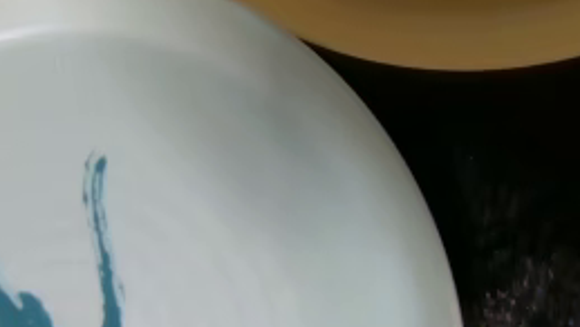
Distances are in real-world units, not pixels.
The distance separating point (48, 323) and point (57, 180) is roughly 1.4 inches.
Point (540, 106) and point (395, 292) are 2.2 inches apart.
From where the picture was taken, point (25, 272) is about 7.3 inches away.
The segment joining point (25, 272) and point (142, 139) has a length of 1.7 inches.
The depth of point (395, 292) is 6.7 inches.
